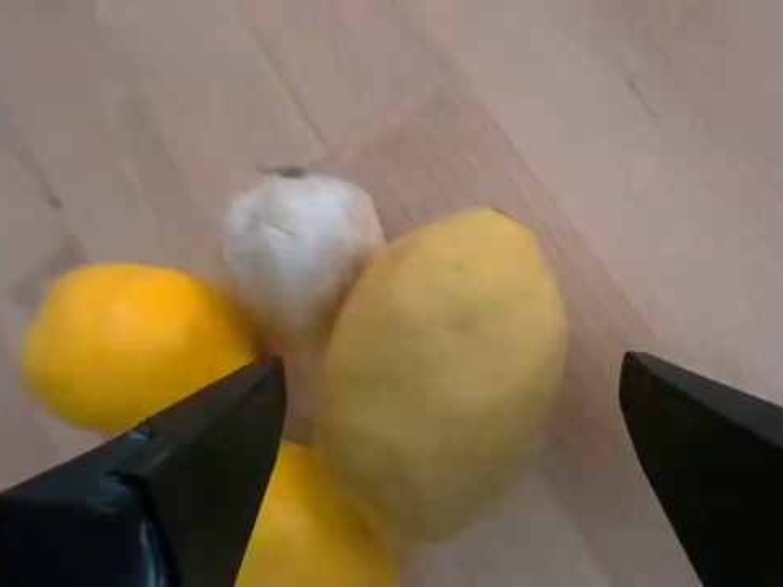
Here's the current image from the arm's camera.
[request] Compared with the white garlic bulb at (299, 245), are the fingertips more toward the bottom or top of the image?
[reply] Bottom
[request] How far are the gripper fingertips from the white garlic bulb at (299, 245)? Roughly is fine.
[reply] About 49 mm
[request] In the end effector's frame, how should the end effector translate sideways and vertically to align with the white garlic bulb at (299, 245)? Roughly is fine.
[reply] Left 34 mm / up 22 mm
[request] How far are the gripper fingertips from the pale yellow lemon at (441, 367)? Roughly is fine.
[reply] About 5 mm
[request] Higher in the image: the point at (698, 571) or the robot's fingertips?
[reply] The robot's fingertips
